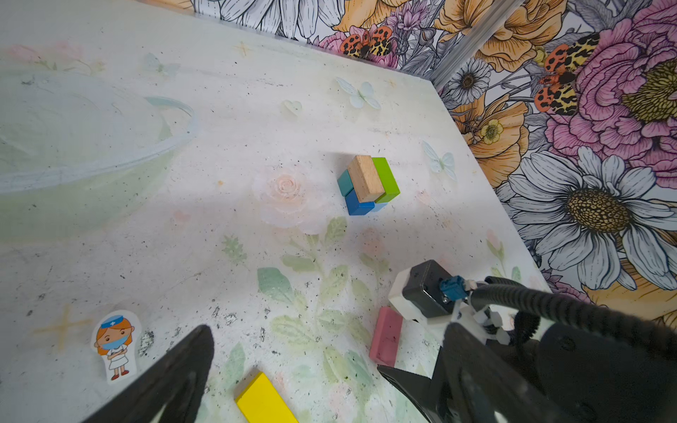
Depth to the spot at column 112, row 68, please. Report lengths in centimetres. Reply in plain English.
30.4 centimetres.
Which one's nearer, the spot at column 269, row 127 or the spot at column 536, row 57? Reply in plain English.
That would be the spot at column 269, row 127.
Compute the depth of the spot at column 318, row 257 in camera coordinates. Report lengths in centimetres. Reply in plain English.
About 31.9 centimetres.
